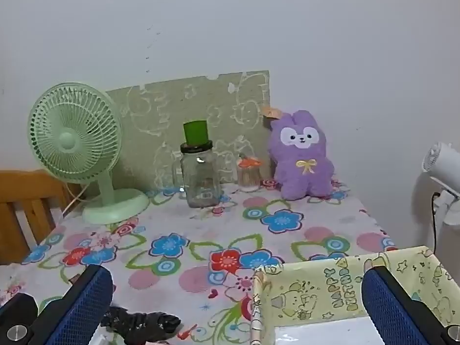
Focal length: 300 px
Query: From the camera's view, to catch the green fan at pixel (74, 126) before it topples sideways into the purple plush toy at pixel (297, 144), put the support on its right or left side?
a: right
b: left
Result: a: right
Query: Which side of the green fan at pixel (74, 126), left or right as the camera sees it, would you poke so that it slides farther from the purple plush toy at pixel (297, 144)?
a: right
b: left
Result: a: right
